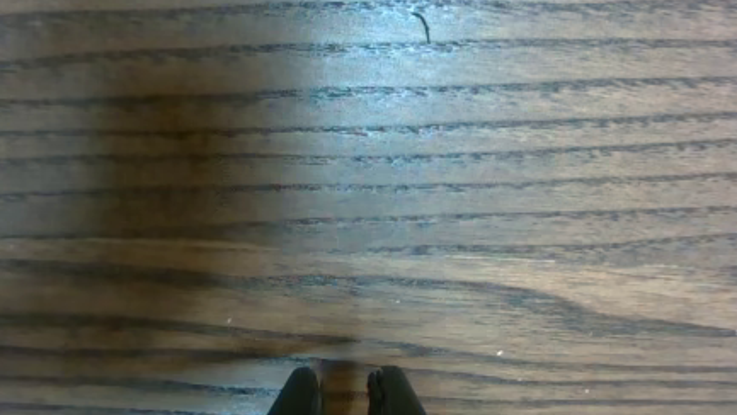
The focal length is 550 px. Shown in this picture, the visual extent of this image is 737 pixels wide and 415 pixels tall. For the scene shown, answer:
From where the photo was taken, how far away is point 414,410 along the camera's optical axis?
0.252ft

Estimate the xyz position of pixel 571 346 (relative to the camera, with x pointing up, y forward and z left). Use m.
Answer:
(-0.030, 0.120, -0.043)

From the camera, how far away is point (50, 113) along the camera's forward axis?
0.091 m

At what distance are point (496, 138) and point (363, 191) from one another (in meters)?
0.028

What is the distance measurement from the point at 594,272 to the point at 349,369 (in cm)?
5.5

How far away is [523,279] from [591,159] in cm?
2.8

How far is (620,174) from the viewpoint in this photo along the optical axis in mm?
116

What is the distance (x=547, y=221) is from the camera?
114mm

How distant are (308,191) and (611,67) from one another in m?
0.065

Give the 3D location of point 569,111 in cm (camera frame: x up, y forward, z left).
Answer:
(1.9, 11.1, -4.0)

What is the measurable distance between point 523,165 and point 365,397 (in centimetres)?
5.6

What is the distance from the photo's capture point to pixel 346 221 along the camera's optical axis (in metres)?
0.105

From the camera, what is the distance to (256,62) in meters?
0.097

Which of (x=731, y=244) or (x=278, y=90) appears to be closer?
(x=278, y=90)

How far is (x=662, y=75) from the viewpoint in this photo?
114 millimetres

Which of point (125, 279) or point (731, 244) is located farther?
point (731, 244)

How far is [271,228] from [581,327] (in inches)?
2.72

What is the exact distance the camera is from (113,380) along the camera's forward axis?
0.101 m

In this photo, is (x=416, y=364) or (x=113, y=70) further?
(x=416, y=364)

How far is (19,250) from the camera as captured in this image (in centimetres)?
9.4

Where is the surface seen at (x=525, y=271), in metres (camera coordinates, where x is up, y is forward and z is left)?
(-0.013, 0.115, -0.032)
